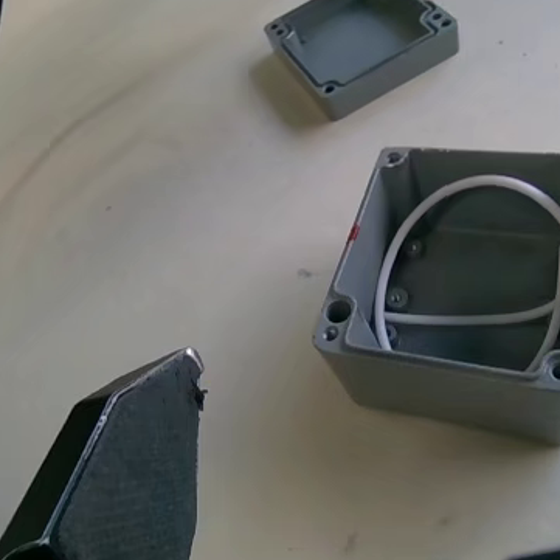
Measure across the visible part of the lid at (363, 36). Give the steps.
Actual size ≈ 7.2 cm
Opposite edges: (293, 76), (430, 0)
Size in pixels = √((430 − 293)² + (76 − 0)²) = 157 px
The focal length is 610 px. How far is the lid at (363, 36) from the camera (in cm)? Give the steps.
Distance = focal length × actual size ÷ size in pixels = 610 × 7.2 ÷ 157 = 28.0 cm
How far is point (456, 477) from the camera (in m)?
0.171
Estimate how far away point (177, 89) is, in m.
0.314
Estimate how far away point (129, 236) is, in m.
0.266
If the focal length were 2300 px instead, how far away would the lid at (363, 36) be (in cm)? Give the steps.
Distance = focal length × actual size ÷ size in pixels = 2300 × 7.2 ÷ 157 = 105.5 cm
